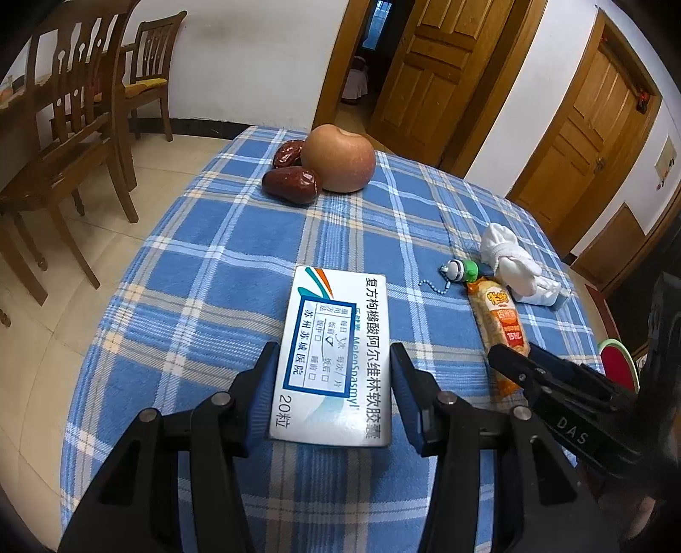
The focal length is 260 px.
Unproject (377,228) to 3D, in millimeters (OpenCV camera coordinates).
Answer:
(37, -49, 235)

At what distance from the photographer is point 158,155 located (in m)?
1.184

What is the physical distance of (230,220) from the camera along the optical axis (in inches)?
7.73

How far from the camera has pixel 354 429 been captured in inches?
3.60

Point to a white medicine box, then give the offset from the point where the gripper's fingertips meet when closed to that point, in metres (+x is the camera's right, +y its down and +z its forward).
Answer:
(334, 357), offset (-0.001, -0.002, -0.021)

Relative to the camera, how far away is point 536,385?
0.108 metres

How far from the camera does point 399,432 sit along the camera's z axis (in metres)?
0.127

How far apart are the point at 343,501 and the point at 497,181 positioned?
1.823 meters

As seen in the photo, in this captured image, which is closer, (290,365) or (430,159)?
(290,365)

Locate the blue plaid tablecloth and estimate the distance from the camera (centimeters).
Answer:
(212, 264), 16.6 centimeters

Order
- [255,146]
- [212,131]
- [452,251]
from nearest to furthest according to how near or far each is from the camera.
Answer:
[452,251] < [255,146] < [212,131]

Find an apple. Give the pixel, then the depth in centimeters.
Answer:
[338,157], 21.7 centimeters

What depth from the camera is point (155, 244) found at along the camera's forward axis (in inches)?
6.39

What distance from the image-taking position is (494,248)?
0.681 ft

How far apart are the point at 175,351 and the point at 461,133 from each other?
1.775 meters

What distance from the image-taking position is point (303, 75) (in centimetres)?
109.1

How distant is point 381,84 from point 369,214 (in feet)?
12.099

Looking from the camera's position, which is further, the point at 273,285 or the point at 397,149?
the point at 397,149

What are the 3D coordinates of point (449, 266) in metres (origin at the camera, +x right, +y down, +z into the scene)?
(0.096, -0.013, 0.211)

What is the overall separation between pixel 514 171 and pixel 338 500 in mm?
1853
